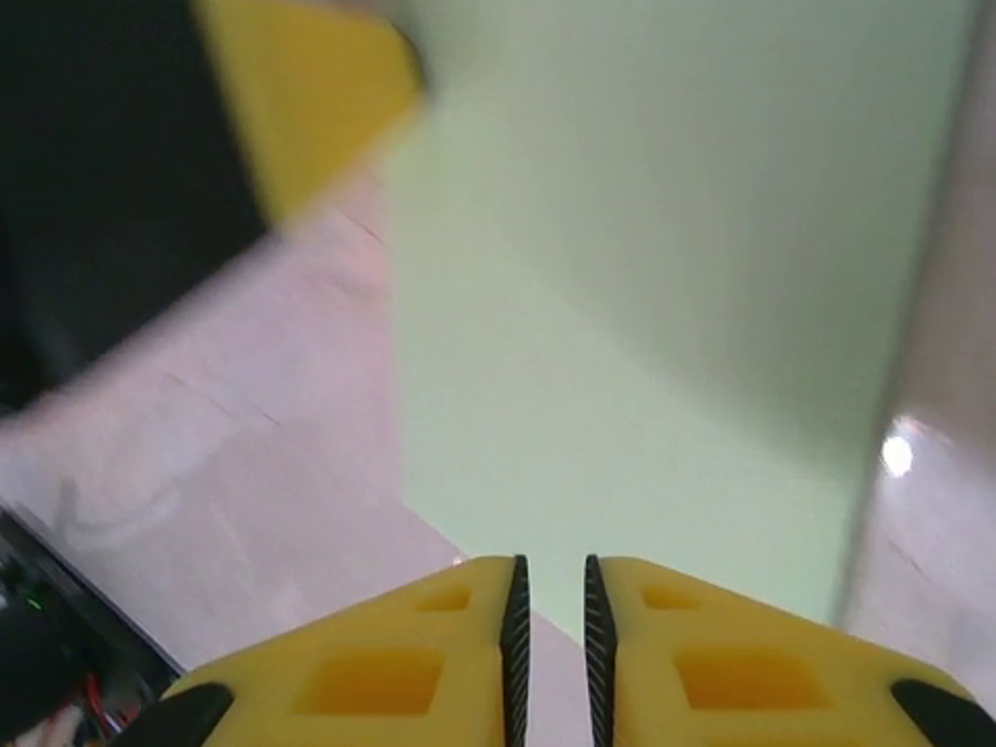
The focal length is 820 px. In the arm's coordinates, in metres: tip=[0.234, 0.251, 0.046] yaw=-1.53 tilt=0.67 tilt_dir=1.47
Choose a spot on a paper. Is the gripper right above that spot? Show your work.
Paper: pixel (678, 207)
Spot straight below the gripper: (724, 443)
Error right in the image: about -0.010 m
Error up in the image: about 0.035 m
Image right, in the arm's axes = (cos(yaw), sin(yaw)) = (cos(-1.53), sin(-1.53)) = (0.041, -0.999)
Image up, in the arm's axes = (-sin(yaw), cos(yaw)) = (0.999, 0.041)
Move = error right * image right + error up * image up = -0.010 * (0.041, -0.999) + 0.035 * (0.999, 0.041) = (0.035, 0.011) m
Goal = tip + move = (0.234, 0.251) + (0.035, 0.011) = (0.269, 0.262) m
Length of the move = sqrt(0.035^2 + 0.011^2) = 0.037 m
Lined up (within 0.02 m)? 0.037 >= 0.02, so no
